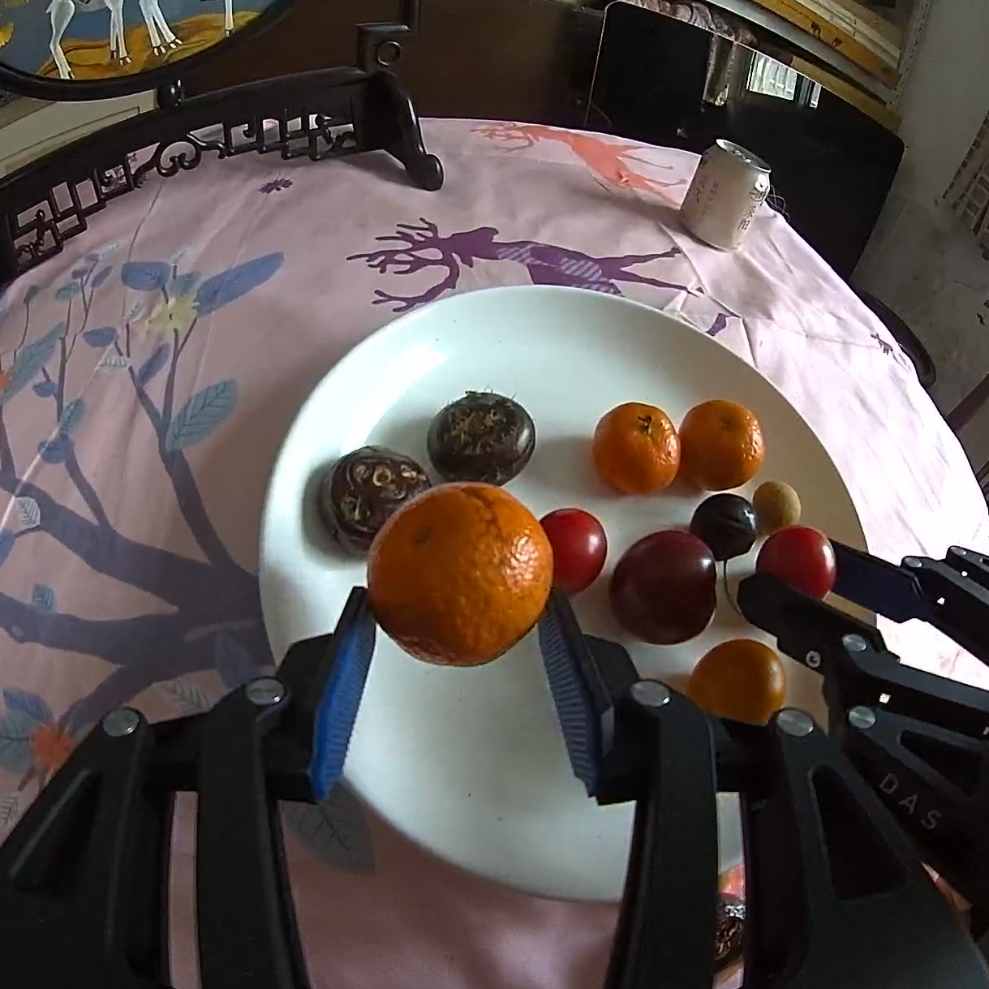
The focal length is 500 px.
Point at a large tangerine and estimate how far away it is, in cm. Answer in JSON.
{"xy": [459, 572], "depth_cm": 10.1}
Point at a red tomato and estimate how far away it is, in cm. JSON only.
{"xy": [574, 548], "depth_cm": 16.1}
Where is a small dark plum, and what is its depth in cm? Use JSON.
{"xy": [723, 524], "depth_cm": 17.8}
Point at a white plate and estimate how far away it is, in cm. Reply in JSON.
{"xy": [455, 807], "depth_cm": 12.2}
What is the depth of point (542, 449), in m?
0.21
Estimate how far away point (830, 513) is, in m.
0.19
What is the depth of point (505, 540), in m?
0.10
